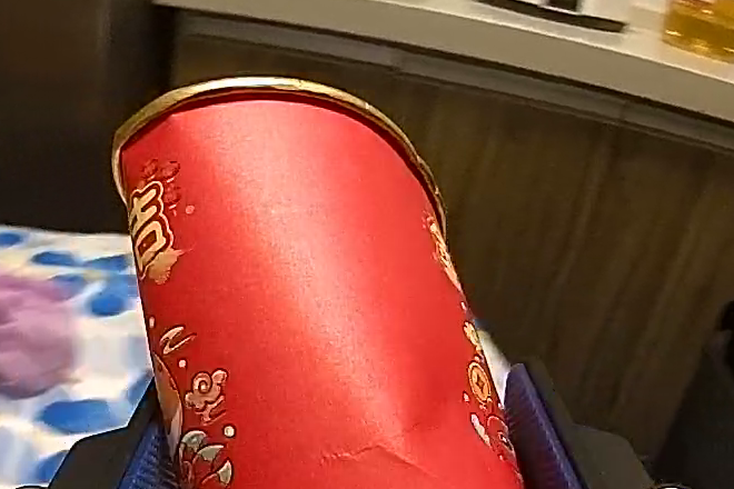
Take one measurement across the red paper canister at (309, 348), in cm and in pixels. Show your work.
Real size ≈ 4.8 cm
Opposite edges: (157, 384), (468, 312)
Apparent size = √((468 - 157)² + (384 - 312)²) = 319 px
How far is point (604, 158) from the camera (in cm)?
81.1
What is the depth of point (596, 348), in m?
0.903
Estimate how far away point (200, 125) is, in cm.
10.5
